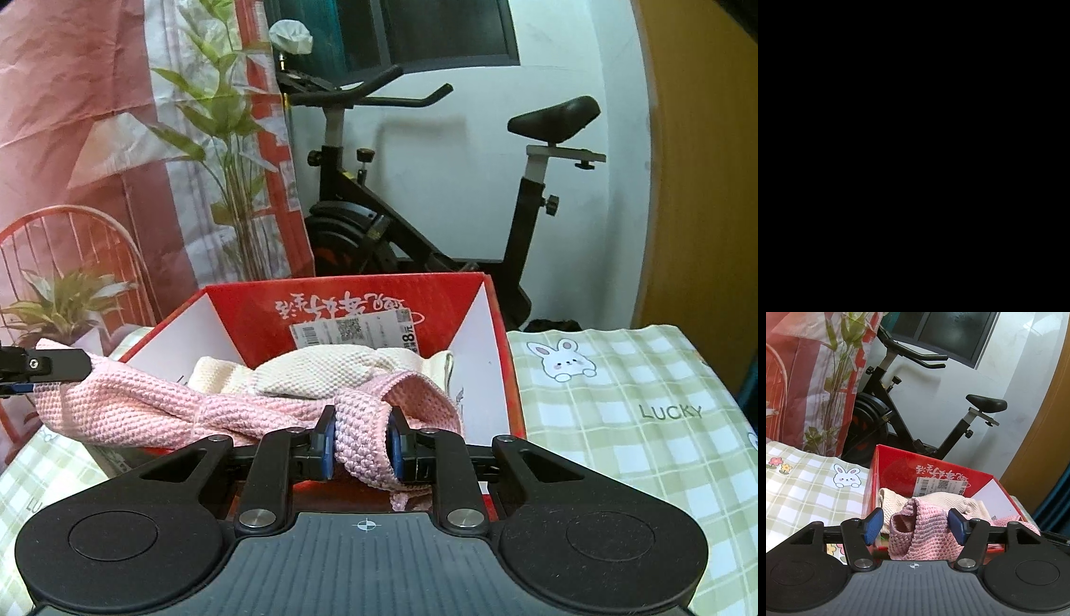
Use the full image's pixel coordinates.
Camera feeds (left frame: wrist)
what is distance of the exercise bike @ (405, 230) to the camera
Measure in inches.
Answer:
Roughly 39.0 inches from the viewpoint.
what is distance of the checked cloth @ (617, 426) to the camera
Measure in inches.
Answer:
Roughly 10.6 inches from the viewpoint.
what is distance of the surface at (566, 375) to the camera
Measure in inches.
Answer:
Roughly 13.8 inches from the viewpoint.
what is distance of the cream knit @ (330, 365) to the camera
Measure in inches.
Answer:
Roughly 11.7 inches from the viewpoint.
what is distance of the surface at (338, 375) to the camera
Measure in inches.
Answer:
Roughly 11.4 inches from the viewpoint.
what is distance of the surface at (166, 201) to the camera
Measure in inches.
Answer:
Roughly 24.7 inches from the viewpoint.
